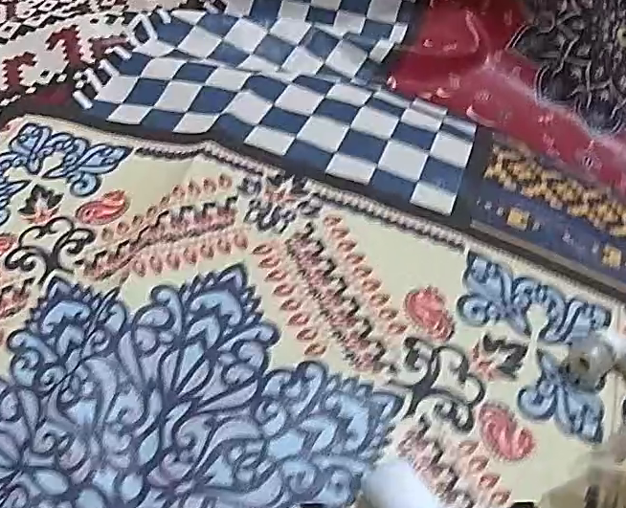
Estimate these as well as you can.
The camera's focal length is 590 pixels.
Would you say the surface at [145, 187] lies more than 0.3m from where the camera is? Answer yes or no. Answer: no
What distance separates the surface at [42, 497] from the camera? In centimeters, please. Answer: ~11.9cm
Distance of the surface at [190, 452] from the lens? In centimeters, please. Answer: ~13.0cm
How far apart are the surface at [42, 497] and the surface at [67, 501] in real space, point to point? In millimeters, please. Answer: ~7mm
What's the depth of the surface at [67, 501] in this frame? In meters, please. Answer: ~0.119m
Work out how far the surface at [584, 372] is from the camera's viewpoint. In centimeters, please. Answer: ~15.3cm
